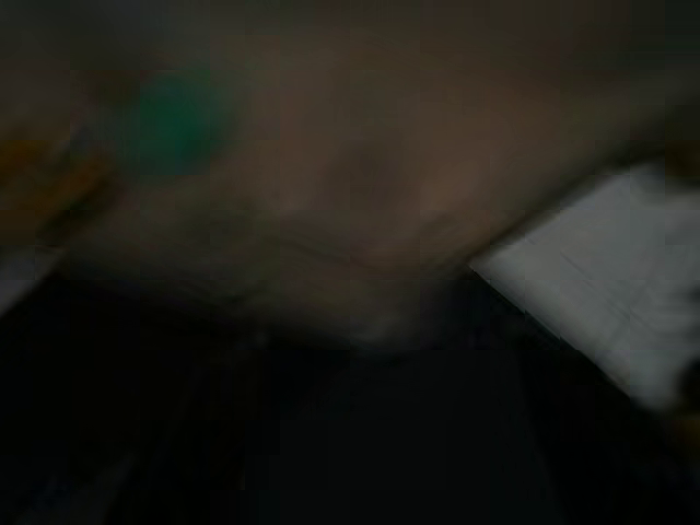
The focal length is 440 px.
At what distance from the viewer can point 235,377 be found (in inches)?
3.52
